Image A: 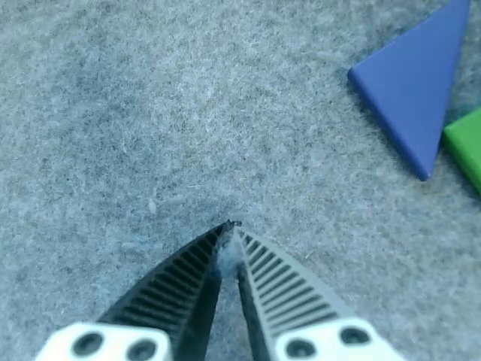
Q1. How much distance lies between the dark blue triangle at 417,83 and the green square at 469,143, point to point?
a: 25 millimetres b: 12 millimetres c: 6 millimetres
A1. a

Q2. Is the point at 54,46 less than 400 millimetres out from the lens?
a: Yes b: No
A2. a

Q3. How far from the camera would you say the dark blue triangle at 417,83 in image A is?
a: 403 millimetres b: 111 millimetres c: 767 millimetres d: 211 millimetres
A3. b

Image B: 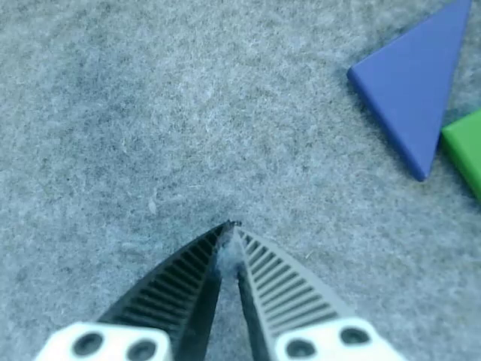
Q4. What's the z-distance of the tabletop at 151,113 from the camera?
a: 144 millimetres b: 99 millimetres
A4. a

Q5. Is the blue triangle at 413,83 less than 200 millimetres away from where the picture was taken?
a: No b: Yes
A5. b

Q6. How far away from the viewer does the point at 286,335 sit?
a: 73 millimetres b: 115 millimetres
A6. a

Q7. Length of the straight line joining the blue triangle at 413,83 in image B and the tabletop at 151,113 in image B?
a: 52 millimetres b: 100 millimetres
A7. b

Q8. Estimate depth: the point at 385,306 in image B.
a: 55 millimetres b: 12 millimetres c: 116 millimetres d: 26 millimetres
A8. c

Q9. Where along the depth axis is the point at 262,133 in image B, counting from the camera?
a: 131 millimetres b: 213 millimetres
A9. a

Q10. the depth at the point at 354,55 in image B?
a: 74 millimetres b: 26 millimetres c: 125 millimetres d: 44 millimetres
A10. c

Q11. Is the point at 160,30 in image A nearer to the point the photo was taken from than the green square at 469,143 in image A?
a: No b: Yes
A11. a

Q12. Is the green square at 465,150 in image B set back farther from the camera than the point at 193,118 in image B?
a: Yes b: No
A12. b

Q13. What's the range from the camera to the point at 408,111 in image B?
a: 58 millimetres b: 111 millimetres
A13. b

